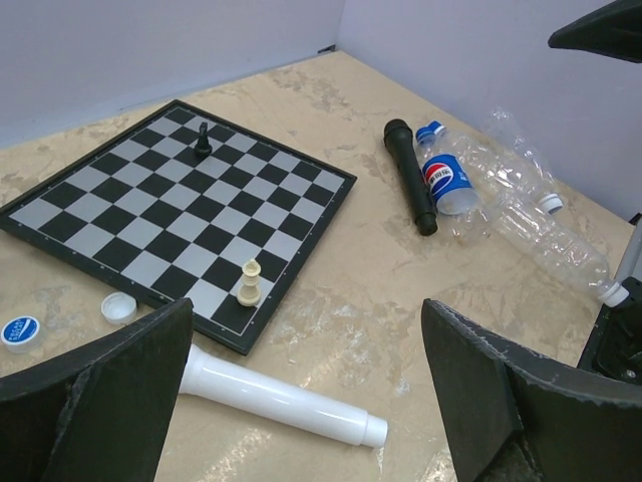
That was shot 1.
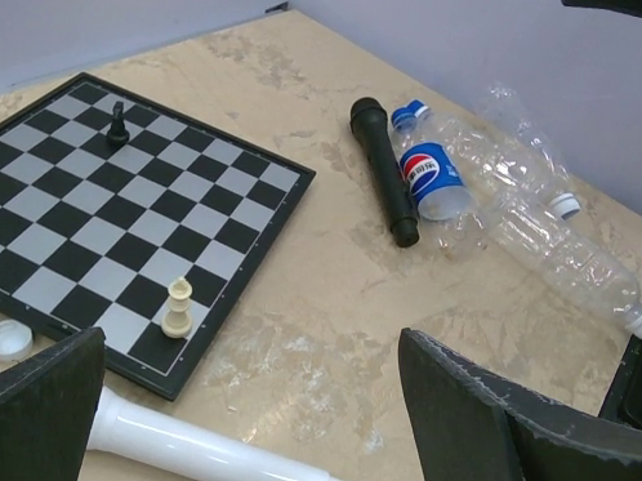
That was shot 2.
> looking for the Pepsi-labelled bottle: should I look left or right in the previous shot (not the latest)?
right
